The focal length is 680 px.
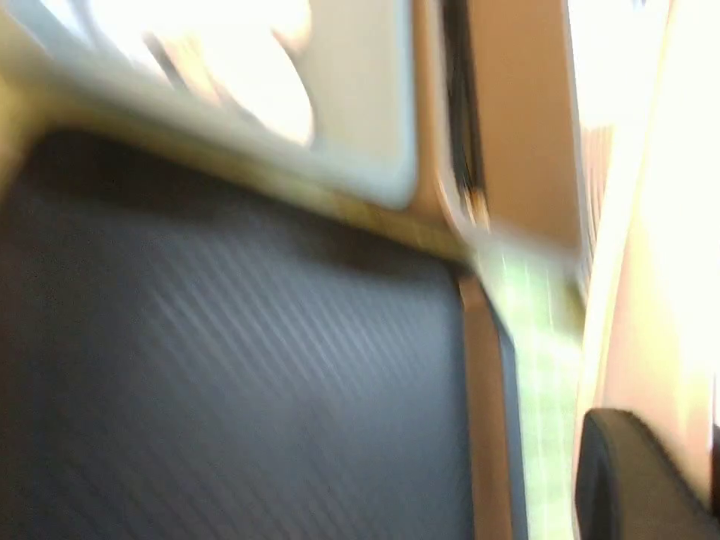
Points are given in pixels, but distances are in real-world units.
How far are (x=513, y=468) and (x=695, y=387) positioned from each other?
46.1 cm

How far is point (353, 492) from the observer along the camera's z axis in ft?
1.384

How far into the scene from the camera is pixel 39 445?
0.905 feet

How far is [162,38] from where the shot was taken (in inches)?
13.78

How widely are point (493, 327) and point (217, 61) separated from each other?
29.7 cm

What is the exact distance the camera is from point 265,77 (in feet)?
1.310

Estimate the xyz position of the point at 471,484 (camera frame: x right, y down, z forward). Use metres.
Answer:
(0.087, 0.169, 0.526)

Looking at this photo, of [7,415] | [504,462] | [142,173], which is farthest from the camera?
[504,462]

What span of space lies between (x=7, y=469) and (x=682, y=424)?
25.3cm

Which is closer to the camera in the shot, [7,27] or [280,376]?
[7,27]

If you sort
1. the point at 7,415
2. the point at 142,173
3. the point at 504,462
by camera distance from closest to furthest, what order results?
the point at 7,415 < the point at 142,173 < the point at 504,462

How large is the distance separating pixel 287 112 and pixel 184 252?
0.115 metres

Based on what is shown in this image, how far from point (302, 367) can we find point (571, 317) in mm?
407

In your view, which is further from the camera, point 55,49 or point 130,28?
point 130,28

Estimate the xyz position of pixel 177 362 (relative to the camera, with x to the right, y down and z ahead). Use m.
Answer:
(-0.088, 0.045, 0.333)

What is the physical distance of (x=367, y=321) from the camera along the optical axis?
45.1cm

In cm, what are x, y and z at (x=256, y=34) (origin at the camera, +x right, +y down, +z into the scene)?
(-6.0, -13.7, 40.2)

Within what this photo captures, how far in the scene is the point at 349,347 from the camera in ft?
1.428

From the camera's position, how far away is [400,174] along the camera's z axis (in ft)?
1.274

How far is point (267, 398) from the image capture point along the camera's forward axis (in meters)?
0.376

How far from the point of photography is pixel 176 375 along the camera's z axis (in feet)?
1.089

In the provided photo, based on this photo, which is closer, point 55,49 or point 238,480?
point 55,49

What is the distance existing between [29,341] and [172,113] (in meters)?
0.113
